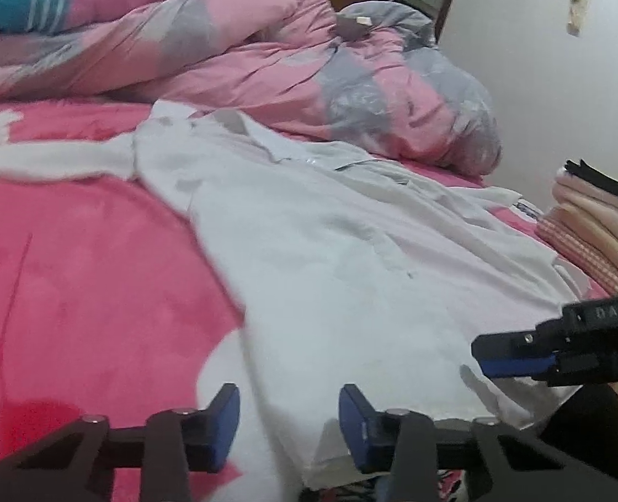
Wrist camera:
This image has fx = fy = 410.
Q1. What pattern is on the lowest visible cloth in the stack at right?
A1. It has a small checked pattern.

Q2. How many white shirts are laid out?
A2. One shirt

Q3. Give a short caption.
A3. White shirt spread on a pink bed

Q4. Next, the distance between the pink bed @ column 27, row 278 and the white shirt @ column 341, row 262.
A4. ~21.7 cm

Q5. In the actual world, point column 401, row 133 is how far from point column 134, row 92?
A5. ~53.5 cm

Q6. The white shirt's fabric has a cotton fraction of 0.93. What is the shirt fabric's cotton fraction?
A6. The shirt fabric's cotton fraction is 0.93.

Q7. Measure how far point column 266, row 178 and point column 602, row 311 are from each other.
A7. ~31.1 cm

